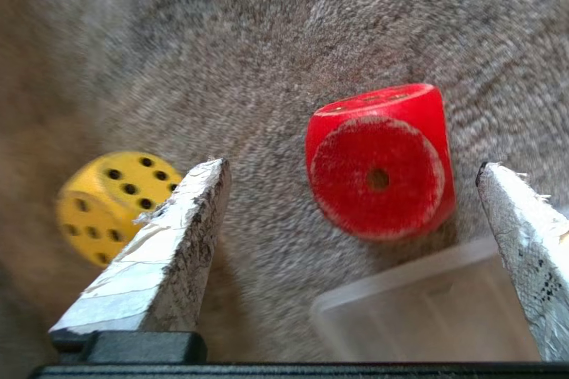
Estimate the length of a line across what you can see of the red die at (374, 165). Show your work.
True size ≈ 4.8 cm
Edges: (308, 175), (449, 155)
Apparent size = √((449 - 308)² + (175 - 155)²) = 142 px
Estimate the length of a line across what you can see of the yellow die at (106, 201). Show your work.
True size ≈ 6.2 cm
Edges: (70, 242), (148, 154)
Apparent size = √((148 - 70)² + (242 - 154)²) = 118 px
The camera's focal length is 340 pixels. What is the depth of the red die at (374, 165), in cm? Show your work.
Depth = focal length × true size / apparent size = 340 × 4.8 / 142 = 11.5 cm
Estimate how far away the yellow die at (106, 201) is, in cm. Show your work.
Depth = focal length × true size / apparent size = 340 × 6.2 / 118 = 17.9 cm
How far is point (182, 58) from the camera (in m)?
0.179
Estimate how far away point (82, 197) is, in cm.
16.6
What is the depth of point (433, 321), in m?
0.180
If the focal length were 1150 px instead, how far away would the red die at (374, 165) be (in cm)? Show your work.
Depth = focal length × true size / apparent size = 1150 × 4.8 / 142 = 38.9 cm
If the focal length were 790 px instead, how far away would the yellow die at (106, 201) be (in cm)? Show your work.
Depth = focal length × true size / apparent size = 790 × 6.2 / 118 = 41.5 cm
